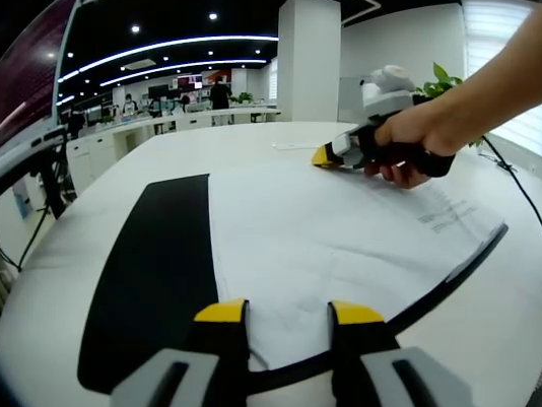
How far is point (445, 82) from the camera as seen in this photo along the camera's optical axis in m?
0.53

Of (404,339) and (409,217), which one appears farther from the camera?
(409,217)

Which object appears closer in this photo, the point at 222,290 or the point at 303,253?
the point at 222,290

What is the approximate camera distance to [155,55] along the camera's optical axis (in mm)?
4266

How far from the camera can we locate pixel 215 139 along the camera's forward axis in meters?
0.63

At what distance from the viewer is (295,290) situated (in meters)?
0.13

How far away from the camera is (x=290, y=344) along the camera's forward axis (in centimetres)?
9.4

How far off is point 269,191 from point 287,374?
0.21m

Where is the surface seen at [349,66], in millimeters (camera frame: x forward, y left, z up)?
(3064, -1354, 2476)

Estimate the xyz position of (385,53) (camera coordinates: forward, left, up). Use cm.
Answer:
(228.1, -166.1, 229.5)

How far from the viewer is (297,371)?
83 millimetres

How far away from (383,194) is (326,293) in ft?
0.56

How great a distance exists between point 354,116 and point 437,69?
2757 mm

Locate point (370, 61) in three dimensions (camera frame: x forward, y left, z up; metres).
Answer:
(2.587, -1.546, 2.303)

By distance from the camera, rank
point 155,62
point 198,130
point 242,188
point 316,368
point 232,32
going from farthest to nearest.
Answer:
1. point 155,62
2. point 232,32
3. point 198,130
4. point 242,188
5. point 316,368

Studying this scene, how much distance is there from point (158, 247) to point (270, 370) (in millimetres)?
143

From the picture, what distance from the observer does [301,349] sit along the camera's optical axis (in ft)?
0.30

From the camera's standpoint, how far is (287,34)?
230.1 centimetres

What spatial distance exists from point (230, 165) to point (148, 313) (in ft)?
0.98

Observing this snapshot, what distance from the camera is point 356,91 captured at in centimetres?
292.1

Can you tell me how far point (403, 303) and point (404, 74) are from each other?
257 millimetres

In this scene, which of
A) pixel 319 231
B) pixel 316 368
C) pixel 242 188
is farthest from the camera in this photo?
pixel 242 188

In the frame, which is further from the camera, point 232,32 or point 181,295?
point 232,32
